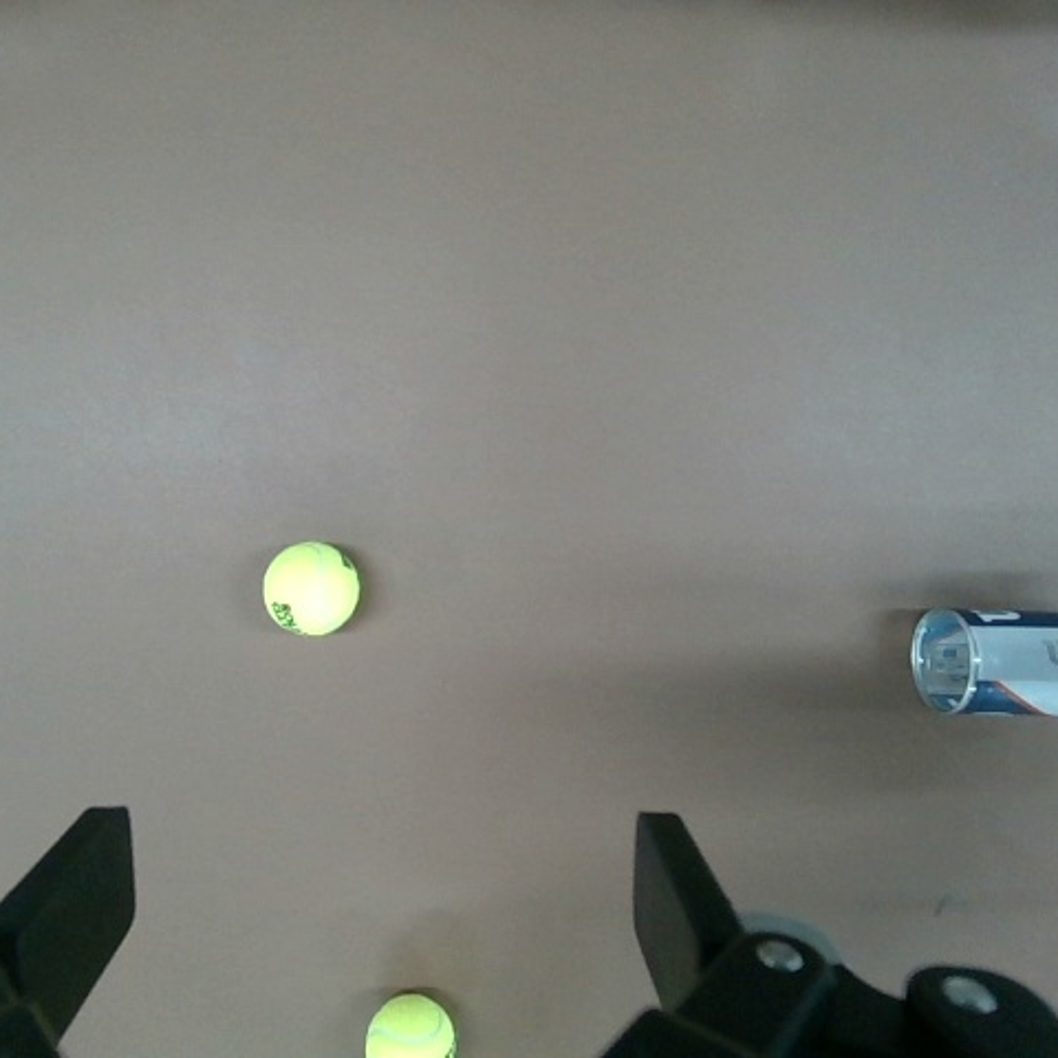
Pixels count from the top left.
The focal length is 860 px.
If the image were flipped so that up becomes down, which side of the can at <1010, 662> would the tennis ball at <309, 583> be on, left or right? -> left
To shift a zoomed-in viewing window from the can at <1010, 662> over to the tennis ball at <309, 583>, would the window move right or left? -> left
